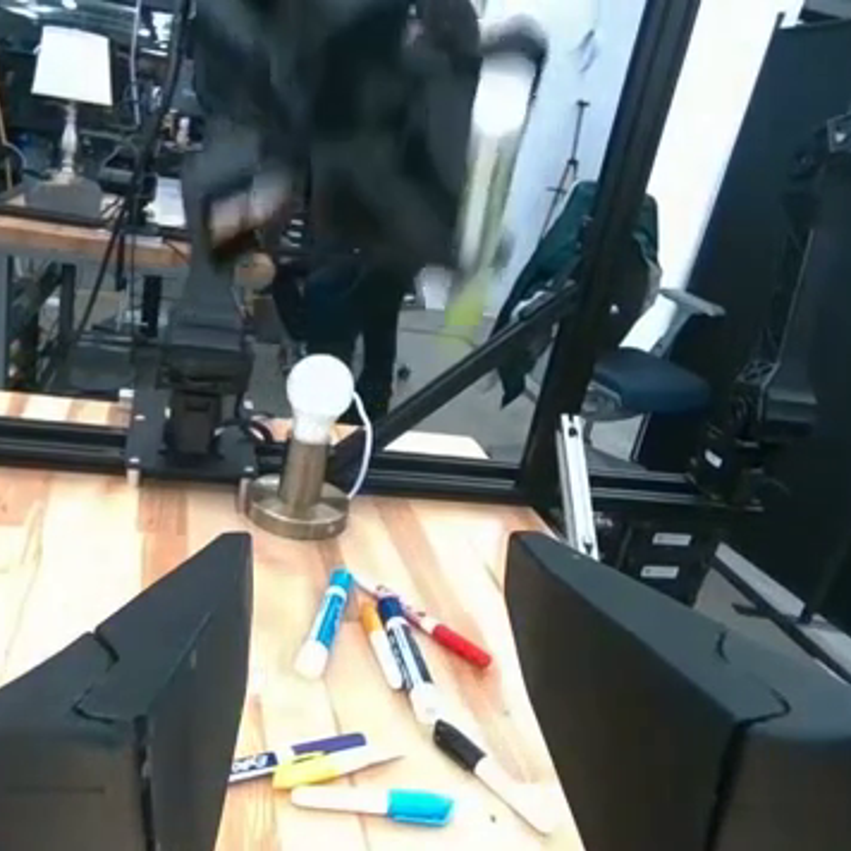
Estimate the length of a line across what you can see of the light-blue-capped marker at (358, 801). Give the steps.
Real span ≈ 8.4 cm
Edges: (293, 794), (449, 811)
Apparent span = √((449 - 293)² + (811 - 794)²) = 157 px
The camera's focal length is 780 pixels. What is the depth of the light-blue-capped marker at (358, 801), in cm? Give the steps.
Distance from the camera = focal length · real span / apparent span = 780 · 8.4 / 157 = 41.7 cm
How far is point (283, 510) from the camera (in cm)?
68.8
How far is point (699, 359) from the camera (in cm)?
279.8
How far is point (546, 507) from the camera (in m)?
0.807
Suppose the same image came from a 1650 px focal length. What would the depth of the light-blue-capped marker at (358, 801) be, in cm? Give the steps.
Distance from the camera = focal length · real span / apparent span = 1650 · 8.4 / 157 = 88.3 cm
